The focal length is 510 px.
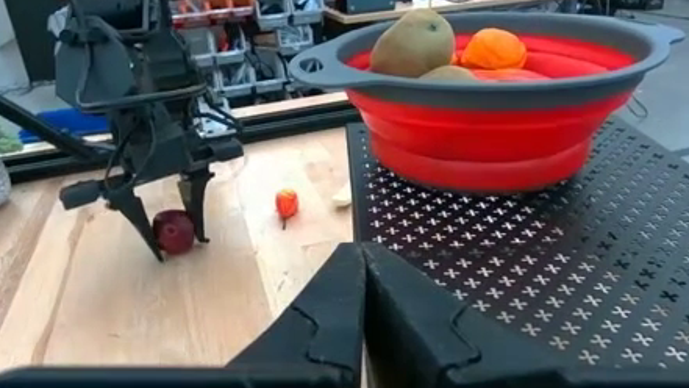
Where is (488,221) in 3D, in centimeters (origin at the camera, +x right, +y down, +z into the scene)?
(8.0, 1.5, 28.9)

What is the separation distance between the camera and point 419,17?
1.081 ft

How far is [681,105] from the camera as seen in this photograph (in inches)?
129.09

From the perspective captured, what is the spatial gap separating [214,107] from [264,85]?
5.518 ft

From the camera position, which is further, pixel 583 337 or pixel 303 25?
pixel 303 25

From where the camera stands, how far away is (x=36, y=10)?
11.427ft

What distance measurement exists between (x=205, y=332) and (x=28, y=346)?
0.151m

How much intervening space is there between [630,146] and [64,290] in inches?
19.80

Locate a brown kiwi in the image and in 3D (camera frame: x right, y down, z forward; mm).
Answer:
[414,43], at (45, -97, 325)

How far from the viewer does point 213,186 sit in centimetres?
65.9

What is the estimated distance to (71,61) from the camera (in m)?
0.397

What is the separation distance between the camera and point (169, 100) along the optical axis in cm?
45.2

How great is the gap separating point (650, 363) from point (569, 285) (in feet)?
0.155

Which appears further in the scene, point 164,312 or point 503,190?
point 164,312

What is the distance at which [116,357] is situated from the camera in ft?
1.296

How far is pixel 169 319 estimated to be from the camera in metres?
0.432

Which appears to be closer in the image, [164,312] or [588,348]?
[588,348]

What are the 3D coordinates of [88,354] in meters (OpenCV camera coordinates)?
(-0.209, 0.131, 0.400)
